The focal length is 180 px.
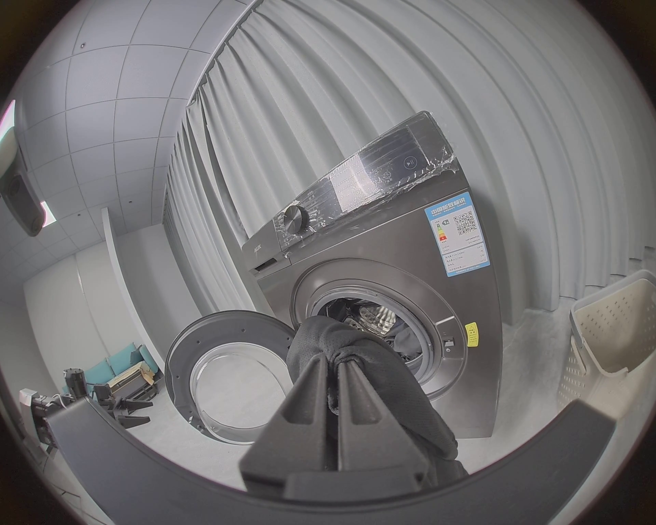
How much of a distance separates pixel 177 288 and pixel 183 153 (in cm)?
288.0

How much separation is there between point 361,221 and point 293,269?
22.0 cm

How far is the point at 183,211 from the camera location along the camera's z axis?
1.786m

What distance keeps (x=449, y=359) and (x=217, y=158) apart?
1.919 metres

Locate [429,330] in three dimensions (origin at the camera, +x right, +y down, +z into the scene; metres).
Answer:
(0.194, 0.131, 0.301)

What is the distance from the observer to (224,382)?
37.0 centimetres

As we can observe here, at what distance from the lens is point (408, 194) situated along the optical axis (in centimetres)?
23.6

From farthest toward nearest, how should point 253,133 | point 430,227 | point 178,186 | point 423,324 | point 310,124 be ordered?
1. point 178,186
2. point 253,133
3. point 310,124
4. point 423,324
5. point 430,227

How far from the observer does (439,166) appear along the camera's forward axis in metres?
0.192

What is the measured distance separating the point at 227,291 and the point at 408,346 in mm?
1818

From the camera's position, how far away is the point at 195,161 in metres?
1.305

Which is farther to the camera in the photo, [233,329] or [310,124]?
[310,124]

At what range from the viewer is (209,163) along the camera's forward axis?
4.167ft

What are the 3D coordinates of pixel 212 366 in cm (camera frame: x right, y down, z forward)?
(-30.7, 27.4, 37.4)

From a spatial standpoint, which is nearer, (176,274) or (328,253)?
(328,253)

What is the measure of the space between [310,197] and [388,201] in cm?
15.4

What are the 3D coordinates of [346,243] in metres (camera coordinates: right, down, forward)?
(0.032, -0.034, 0.325)

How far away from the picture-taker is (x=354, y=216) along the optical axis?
0.961 ft

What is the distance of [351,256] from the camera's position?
0.331 m

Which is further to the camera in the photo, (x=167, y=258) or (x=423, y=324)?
(x=167, y=258)

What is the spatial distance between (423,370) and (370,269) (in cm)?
26.3

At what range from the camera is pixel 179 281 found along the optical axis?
3.092 m

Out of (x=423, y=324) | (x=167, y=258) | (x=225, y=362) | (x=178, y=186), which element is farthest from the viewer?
(x=167, y=258)
